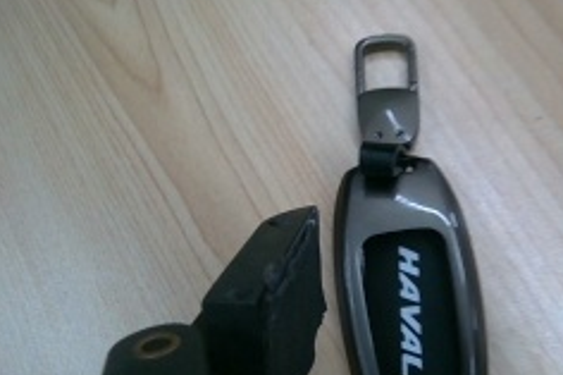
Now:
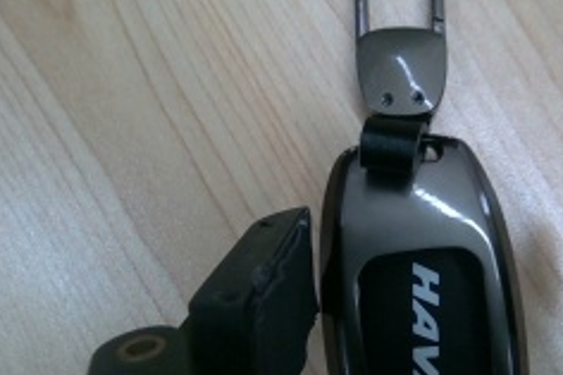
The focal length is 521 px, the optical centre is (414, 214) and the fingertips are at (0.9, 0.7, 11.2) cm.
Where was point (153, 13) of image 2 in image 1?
[216, 86]
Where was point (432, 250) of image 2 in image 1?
[411, 231]
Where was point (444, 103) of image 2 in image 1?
[420, 139]
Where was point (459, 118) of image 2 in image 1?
[430, 149]
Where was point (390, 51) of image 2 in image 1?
[380, 103]
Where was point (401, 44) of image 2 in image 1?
[388, 98]
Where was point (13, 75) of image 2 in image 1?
[119, 130]
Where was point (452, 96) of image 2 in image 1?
[425, 135]
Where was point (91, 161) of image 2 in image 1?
[170, 186]
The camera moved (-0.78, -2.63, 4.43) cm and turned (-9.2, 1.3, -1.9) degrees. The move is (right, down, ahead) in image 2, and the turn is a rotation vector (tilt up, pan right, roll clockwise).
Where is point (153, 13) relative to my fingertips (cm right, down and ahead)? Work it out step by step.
In image 1: (216, 86)
Lens distortion: small
Without the rotation = (216, 86) rotated by (9.2, -1.3, 1.9) degrees = (197, -16)
Parallax in x = 197 - 153 = 44 px
Pixels from centre = 197 - 414 = -217 px
Depth = (focal length * move right - pixels from centre * move ahead) / parallax = (521 * (-0.78) - (-217) * 4.43) / 44 = (-406.38 - (-961.31)) / 44 = 554.93 / 44 = 12.6 cm
Right of the camera = (x - centre x) * depth / focal length = (153 - 414) * 12.6 / 521 = -6.3 cm
Down from the camera = (y - centre y) * depth / focal length = (13 - 214) * 12.6 / 521 = -4.9 cm
From the fingertips = (right, down, depth) - fingertips = (-6.3, -4.9, 12.6) - (0.9, 0.7, 11.2) = (-7.2, -5.6, 1.4) cm
Would closing now pinch that exact spot? no
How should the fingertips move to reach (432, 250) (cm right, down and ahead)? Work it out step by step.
In image 1: (411, 231)
Lens distortion: small
Without the rotation = (411, 231) rotated by (9.2, -1.3, 1.9) degrees = (400, 147)
Parallax in y = 147 - 250 = -103 px
Pixels from centre = 147 - 214 = -67 px
Depth = (focal length * move down - pixels from centre * move ahead) / parallax = (521 * (-2.63) - (-67) * 4.43) / (-103) = (-1370.23 - (-296.81)) / (-103) = -1073.42 / (-103) = 10.4 cm
Right of the camera = (x - centre x) * depth / focal length = (432 - 414) * 10.4 / 521 = 0.4 cm
Down from the camera = (y - centre y) * depth / focal length = (250 - 214) * 10.4 / 521 = 0.7 cm
From the fingertips = (right, down, depth) - fingertips = (0.4, 0.7, 10.4) - (0.9, 0.7, 11.2) = (-0.5, 0.0, -0.8) cm
Would closing now pinch that exact spot? yes
